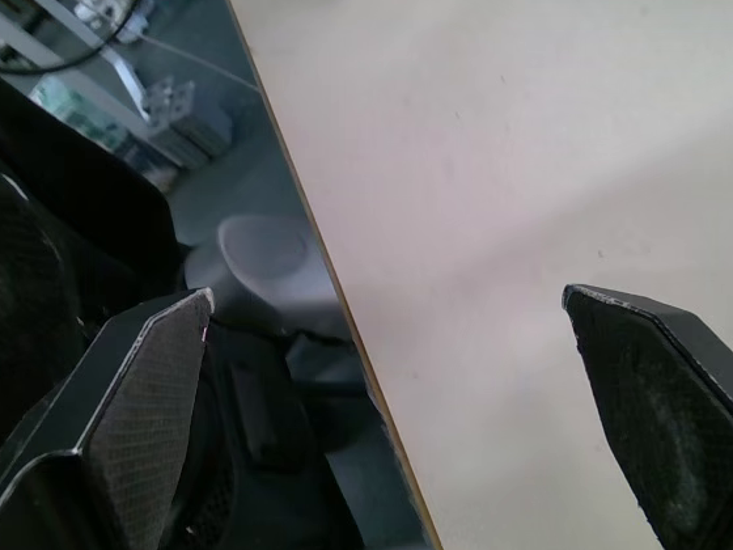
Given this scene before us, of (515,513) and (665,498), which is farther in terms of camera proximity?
(515,513)

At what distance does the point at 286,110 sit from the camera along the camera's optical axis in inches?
8.33

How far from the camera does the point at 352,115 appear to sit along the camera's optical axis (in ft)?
0.628

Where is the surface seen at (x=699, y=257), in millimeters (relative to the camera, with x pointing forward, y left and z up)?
(118, -76, 4)

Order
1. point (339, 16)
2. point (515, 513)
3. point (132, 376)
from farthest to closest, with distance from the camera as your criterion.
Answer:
point (339, 16) > point (515, 513) > point (132, 376)

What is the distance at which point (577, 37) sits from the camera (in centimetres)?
15.5

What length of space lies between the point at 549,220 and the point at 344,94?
9.9 cm

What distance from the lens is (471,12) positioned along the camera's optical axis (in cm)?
18.0

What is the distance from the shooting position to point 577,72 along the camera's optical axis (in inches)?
5.94

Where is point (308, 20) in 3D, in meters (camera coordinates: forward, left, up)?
(0.227, 0.026, 0.114)

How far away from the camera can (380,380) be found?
0.150 metres

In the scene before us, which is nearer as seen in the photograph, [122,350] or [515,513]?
[122,350]

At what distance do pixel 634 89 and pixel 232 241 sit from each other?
0.296 metres

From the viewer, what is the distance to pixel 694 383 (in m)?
0.066

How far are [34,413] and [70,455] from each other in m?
0.011

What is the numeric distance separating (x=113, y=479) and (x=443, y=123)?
143 mm

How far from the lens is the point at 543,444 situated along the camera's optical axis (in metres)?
0.117

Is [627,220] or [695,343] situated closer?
[695,343]

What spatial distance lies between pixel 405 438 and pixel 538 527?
4.0 cm

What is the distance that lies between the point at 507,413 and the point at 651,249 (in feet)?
0.172

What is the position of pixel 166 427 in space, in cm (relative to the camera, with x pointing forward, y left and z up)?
(7.6, 3.0, -2.3)

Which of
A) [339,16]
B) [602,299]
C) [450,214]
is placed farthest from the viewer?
[339,16]

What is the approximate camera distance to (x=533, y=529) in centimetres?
11.2
